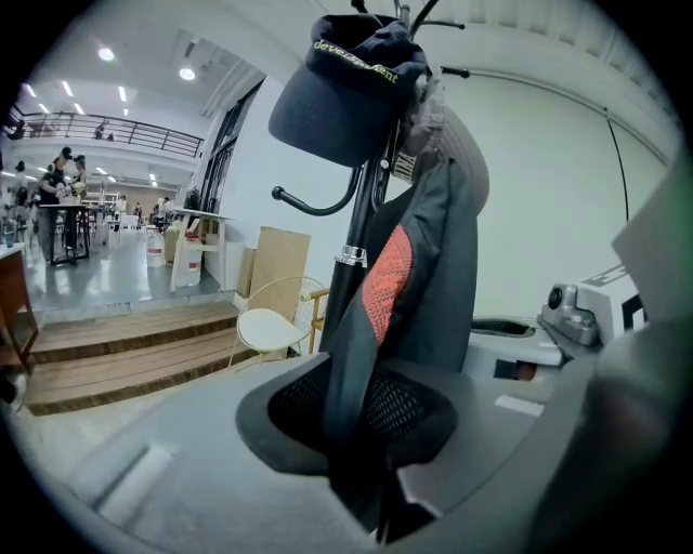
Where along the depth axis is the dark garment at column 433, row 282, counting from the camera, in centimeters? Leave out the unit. 9.4
